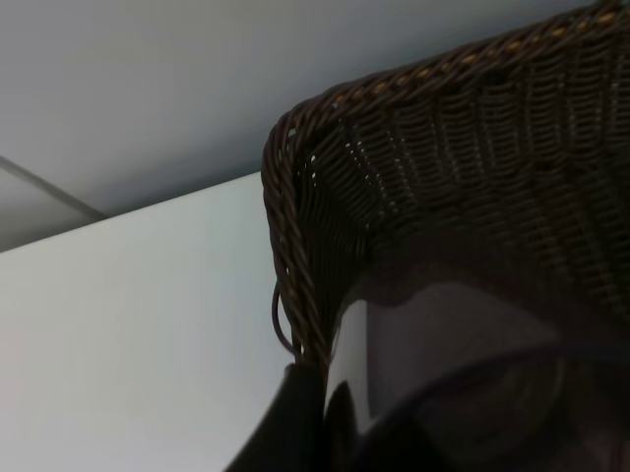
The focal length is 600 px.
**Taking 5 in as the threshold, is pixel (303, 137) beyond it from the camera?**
Yes

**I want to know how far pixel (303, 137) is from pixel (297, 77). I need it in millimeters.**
79 mm

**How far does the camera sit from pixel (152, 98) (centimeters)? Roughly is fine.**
34 cm

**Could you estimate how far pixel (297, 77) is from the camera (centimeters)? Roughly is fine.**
34 cm

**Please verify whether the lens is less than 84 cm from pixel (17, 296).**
Yes

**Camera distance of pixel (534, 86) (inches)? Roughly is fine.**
11 in

